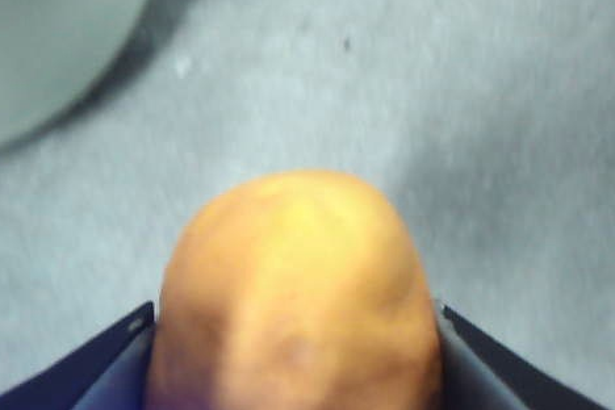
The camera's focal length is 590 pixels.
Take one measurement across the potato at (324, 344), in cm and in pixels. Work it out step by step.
Physical size ≈ 5.5 cm
Edge pixels: (154, 343), (439, 345)
Size in the image = √((439 - 154)² + (345 - 343)²) = 285 px
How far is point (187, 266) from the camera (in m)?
0.110
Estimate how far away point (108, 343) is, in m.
0.107
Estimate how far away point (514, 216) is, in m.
0.291
